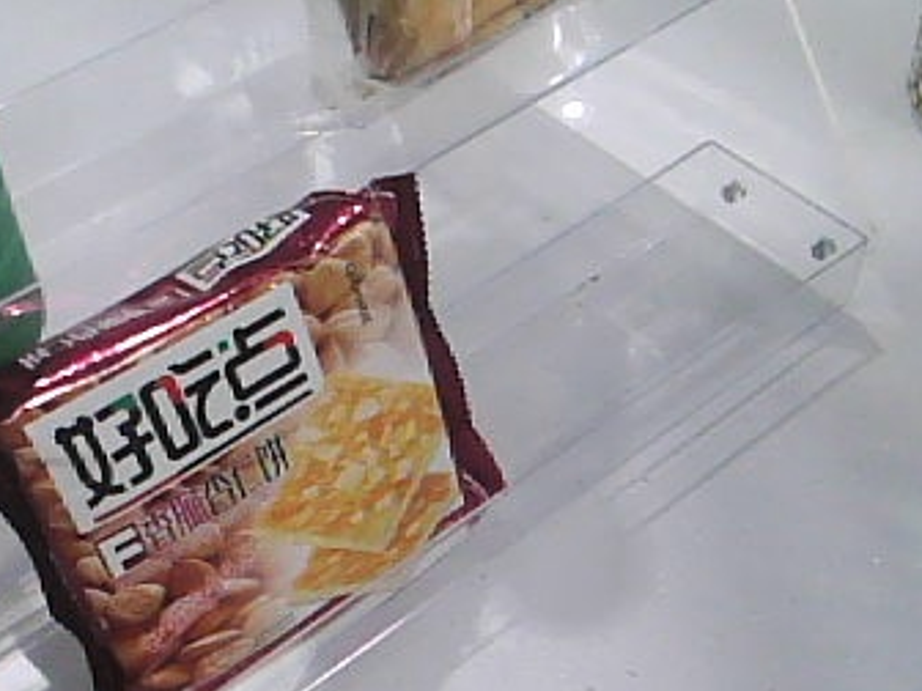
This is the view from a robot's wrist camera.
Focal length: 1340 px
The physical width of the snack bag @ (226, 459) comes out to 13.3 cm.
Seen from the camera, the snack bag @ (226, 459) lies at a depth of 36.1 cm.
